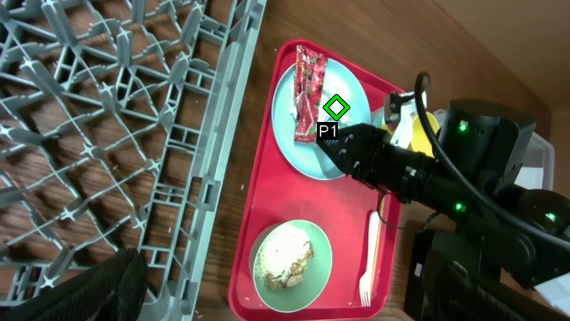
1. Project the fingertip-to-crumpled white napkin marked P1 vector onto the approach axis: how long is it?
The along-axis distance from the fingertips to the crumpled white napkin marked P1 works out to 0.390 metres.
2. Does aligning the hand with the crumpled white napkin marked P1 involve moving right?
Yep.
